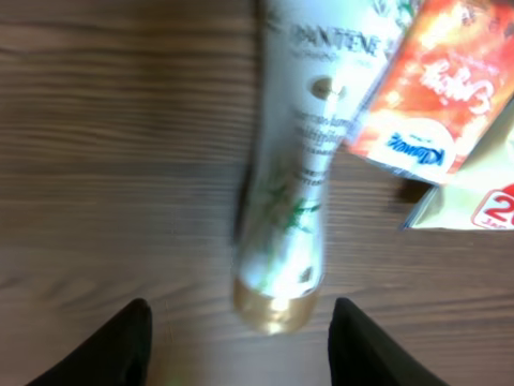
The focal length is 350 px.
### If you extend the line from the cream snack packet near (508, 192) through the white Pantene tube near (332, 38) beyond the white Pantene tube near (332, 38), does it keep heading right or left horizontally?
left

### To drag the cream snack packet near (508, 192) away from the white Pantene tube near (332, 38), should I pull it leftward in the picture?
no

